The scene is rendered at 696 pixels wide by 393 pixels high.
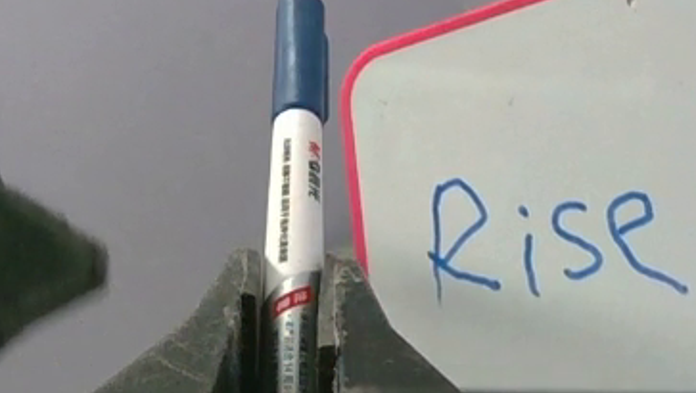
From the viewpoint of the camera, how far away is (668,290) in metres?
0.30

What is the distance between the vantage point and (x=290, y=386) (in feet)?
0.40

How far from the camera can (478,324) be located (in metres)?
0.35

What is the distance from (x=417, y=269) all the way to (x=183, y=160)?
1.601ft

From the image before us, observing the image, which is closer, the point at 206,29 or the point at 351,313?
the point at 351,313

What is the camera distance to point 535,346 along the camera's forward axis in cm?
33.3

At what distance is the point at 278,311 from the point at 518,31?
245mm

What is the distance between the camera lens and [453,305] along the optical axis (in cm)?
35.7

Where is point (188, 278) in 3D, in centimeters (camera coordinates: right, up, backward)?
(-15.8, -8.1, -82.3)

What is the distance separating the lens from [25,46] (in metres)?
0.72

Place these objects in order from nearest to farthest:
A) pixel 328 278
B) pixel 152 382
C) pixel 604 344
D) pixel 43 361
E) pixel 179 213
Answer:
1. pixel 152 382
2. pixel 328 278
3. pixel 604 344
4. pixel 43 361
5. pixel 179 213

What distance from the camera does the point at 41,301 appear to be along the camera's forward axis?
0.651 ft

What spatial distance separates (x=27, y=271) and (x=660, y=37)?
0.774 feet

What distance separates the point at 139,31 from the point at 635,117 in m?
0.57

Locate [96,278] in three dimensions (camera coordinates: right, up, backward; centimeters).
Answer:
(-6.0, -1.9, -19.7)

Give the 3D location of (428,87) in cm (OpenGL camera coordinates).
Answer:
(3.6, 4.9, -37.1)

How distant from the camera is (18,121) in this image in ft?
2.37

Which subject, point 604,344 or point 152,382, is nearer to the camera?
point 152,382

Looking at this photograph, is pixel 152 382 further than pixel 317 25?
No

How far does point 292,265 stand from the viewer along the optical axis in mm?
139

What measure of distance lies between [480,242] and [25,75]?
520 mm

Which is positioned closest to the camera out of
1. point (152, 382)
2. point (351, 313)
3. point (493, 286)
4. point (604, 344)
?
point (152, 382)

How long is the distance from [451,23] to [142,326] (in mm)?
535
